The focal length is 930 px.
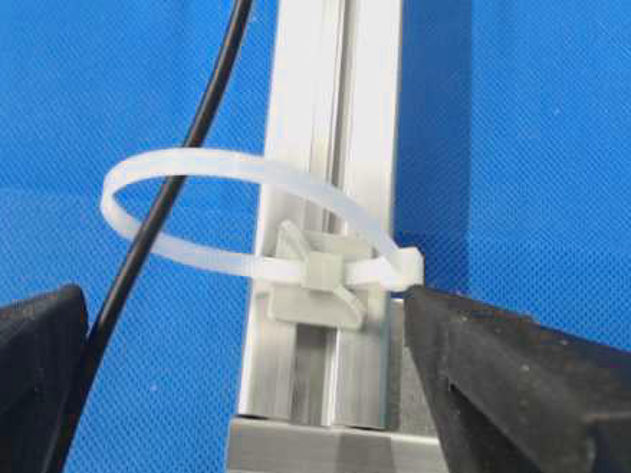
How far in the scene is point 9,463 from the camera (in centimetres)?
12.2

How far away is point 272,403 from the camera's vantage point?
0.183 meters

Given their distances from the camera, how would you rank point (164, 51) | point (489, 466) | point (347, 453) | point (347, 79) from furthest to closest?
1. point (164, 51)
2. point (347, 79)
3. point (347, 453)
4. point (489, 466)

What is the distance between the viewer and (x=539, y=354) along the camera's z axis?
0.352ft

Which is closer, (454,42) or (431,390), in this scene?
(431,390)

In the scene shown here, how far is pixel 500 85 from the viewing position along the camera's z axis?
0.251 m

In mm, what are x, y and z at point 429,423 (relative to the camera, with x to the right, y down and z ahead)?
(22, 37, 184)

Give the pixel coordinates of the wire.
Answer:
(166, 210)

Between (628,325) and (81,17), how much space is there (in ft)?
0.528

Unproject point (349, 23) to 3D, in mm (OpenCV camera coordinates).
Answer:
(8, -51, 226)

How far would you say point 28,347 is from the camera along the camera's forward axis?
0.401 ft

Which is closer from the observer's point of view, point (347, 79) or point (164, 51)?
point (347, 79)

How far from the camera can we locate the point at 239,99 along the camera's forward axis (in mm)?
243

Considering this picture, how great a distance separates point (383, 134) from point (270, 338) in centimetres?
5.4

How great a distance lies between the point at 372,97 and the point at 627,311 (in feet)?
0.260

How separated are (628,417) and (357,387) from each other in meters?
0.101

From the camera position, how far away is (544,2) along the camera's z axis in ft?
0.863

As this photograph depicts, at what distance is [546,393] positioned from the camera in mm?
97
